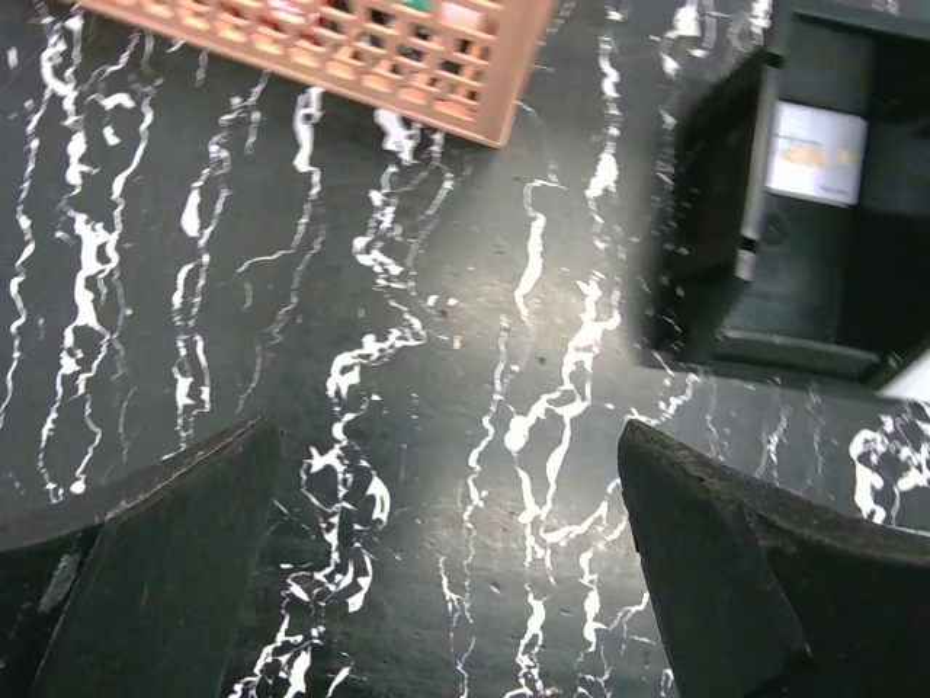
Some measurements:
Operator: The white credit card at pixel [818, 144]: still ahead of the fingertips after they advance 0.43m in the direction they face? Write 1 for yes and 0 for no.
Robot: 0
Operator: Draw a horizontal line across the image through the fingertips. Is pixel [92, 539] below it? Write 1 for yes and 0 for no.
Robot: 1.
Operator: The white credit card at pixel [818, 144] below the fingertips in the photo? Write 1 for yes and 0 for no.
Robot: 0.
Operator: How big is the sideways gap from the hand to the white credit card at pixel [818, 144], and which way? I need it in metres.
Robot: Right 0.221m.
